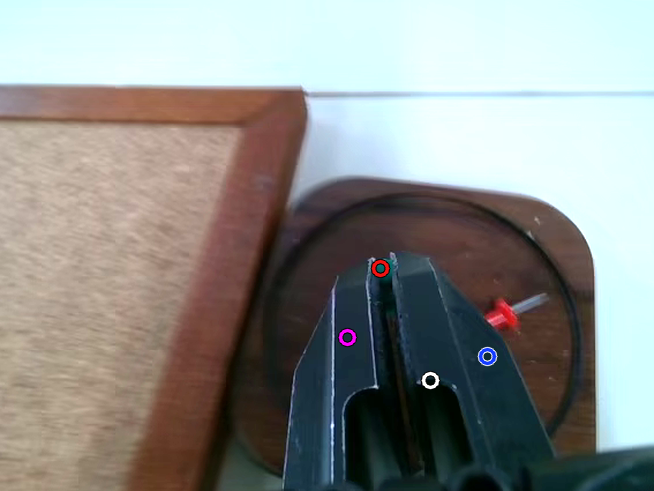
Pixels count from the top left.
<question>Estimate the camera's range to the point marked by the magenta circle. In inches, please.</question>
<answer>2.8 inches from the camera.</answer>
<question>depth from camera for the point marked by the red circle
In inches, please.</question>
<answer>It's about 4.0 inches away.</answer>
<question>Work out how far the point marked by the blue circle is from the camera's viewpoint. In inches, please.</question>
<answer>2.6 inches.</answer>
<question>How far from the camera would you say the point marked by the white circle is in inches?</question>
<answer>Approximately 2.4 inches.</answer>
